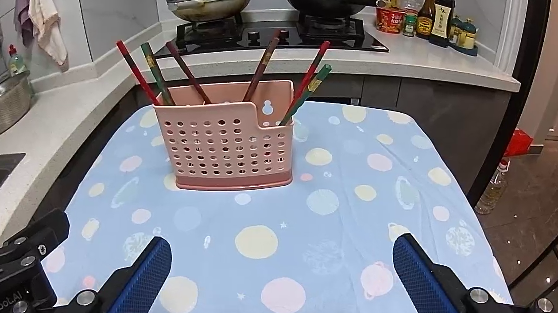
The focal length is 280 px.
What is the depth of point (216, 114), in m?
0.33
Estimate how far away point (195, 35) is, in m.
0.88
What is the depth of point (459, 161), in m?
0.94
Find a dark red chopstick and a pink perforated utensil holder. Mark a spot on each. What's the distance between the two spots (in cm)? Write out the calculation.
Dark red chopstick: at (326, 44), depth ≈ 34.3 cm
Pink perforated utensil holder: at (228, 144), depth ≈ 35.9 cm
Gap in the image plane ≈ 18.8 cm
Depth gap = 35.9 - 34.3 = 1.6 cm
Total distance = √(gap in the image plane² + depth gap²) = √(18.8² + 1.6²) = 18.9 cm
